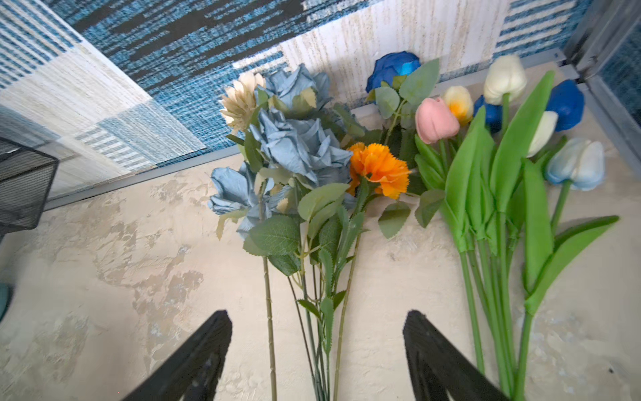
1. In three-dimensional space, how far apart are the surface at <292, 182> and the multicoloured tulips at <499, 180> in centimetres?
Approximately 18.8 cm
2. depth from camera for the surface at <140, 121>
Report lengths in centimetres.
Approximately 37.1 cm
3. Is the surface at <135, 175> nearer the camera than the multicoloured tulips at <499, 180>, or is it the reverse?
The multicoloured tulips at <499, 180>
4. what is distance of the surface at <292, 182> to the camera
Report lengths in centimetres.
Approximately 21.0 cm
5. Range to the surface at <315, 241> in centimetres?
Approximately 21.1 cm
